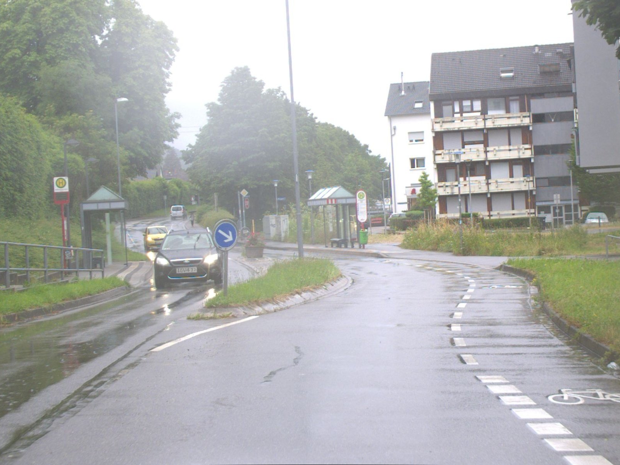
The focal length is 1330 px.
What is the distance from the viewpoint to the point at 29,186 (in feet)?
153

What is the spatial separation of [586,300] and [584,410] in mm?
8209

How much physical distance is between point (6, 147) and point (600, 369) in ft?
105

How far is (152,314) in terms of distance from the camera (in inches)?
836

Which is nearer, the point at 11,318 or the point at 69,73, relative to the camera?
the point at 11,318

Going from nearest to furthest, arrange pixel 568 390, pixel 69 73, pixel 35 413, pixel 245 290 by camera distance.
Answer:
pixel 35 413
pixel 568 390
pixel 245 290
pixel 69 73

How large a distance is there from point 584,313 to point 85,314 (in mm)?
13243

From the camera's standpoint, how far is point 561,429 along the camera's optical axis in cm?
996

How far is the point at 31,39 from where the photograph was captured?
74.0m

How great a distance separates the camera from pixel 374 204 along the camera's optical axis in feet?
214

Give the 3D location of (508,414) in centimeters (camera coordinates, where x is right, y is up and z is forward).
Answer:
(163, -148, 1090)

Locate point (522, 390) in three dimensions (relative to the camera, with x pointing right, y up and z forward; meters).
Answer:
(1.93, -1.43, 12.11)

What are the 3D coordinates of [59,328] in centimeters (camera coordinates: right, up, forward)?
(-490, -186, 2598)

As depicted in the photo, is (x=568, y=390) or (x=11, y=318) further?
(x=11, y=318)

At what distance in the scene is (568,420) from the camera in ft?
34.1

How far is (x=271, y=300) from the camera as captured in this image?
2204cm

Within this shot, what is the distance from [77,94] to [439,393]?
60.8m

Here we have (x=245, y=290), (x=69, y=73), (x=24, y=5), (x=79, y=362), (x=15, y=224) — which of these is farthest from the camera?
(x=24, y=5)

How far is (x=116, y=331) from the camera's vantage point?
2122 centimetres

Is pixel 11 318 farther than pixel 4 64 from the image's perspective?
No

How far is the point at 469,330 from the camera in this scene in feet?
60.3

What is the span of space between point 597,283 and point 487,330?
4905 millimetres

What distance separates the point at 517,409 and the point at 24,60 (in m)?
66.3
